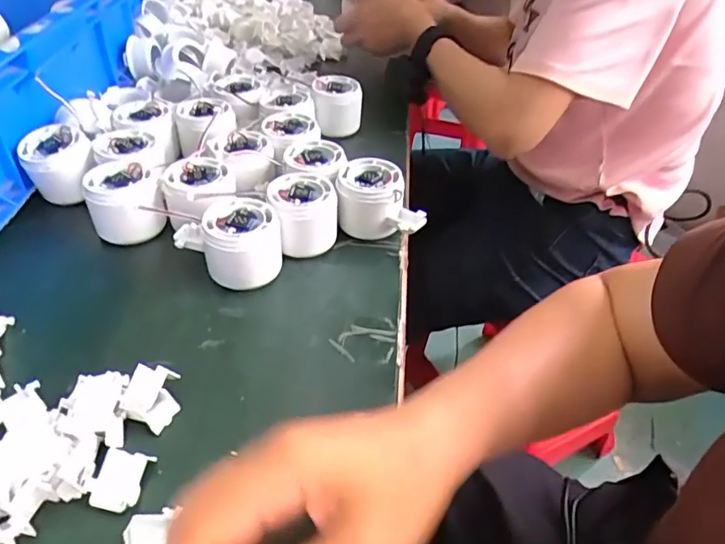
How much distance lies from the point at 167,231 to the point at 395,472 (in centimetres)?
32.1

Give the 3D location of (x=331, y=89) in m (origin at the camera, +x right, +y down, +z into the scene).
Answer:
(-0.035, -0.205, 0.599)

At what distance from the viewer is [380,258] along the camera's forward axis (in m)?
0.46

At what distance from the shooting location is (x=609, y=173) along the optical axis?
2.234ft

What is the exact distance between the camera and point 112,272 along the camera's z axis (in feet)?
1.48

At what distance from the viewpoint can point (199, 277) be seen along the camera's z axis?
1.394ft

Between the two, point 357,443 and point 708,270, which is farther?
point 708,270

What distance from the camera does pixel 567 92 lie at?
1.880 feet

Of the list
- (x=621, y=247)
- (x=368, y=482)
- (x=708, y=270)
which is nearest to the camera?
(x=368, y=482)

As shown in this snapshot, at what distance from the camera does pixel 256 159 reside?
0.47 metres

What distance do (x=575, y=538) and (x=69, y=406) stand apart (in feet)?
1.32

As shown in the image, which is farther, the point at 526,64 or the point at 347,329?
the point at 526,64

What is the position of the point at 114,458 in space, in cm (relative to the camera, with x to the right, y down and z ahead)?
(-13.9, 10.5, 30.0)

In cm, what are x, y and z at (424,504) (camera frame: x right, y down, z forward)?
(2.6, 9.6, 22.0)

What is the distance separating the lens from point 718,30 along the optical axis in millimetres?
620

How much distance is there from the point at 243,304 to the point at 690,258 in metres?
0.30

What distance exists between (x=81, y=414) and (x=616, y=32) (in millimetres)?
591

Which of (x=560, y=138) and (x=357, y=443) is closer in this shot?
(x=357, y=443)

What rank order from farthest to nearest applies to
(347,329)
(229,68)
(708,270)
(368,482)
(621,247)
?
(621,247) → (229,68) → (347,329) → (708,270) → (368,482)

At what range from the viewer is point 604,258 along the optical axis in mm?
784

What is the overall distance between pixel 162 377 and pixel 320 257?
16.9 centimetres

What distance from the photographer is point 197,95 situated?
1.880 feet

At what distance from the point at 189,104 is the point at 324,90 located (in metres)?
0.14
